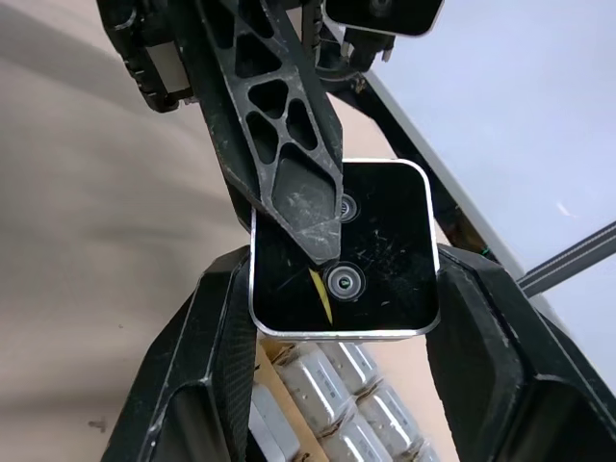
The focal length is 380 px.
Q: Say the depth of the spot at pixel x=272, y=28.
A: The camera is 8.1 centimetres from the spot at pixel x=272, y=28.
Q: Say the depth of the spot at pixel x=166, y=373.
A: The camera is 6.0 centimetres from the spot at pixel x=166, y=373.
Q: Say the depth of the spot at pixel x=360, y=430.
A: The camera is 22.2 centimetres from the spot at pixel x=360, y=430.
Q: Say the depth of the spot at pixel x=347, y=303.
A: The camera is 8.5 centimetres from the spot at pixel x=347, y=303.
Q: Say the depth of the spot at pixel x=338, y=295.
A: The camera is 8.5 centimetres from the spot at pixel x=338, y=295.
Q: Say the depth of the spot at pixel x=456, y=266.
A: The camera is 8.8 centimetres from the spot at pixel x=456, y=266.
